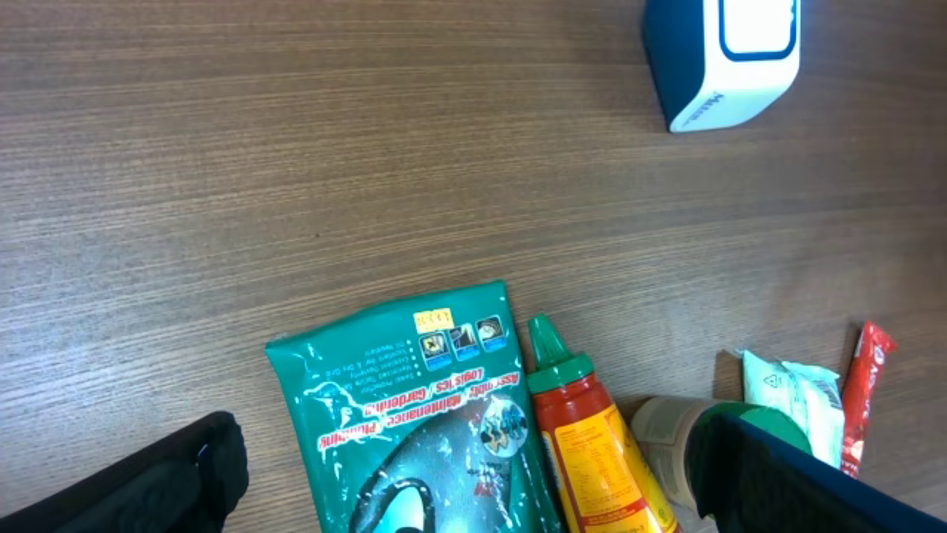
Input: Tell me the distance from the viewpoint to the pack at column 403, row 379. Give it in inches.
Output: 10.3 inches.
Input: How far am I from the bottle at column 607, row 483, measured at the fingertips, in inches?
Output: 7.6 inches.
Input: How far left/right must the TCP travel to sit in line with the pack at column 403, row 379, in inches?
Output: Left by 1.5 inches.
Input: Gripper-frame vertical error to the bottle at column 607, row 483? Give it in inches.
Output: Down by 5.7 inches.
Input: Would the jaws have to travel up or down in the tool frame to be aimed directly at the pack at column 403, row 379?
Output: Down.
